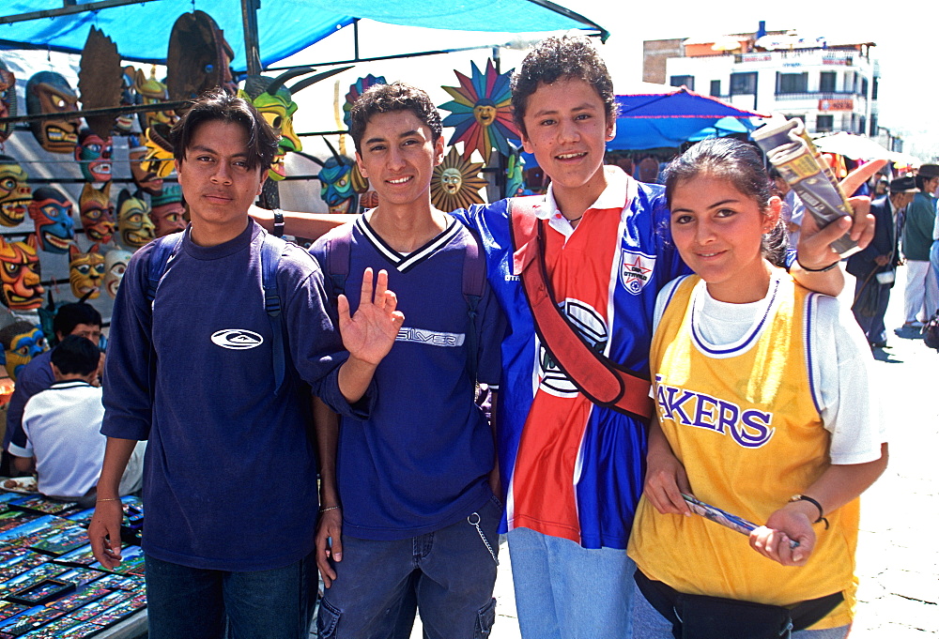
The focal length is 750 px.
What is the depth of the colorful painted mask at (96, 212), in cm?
477.0
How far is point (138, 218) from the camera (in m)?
4.938
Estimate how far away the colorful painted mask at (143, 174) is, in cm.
495.7
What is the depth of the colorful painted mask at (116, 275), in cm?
489.1
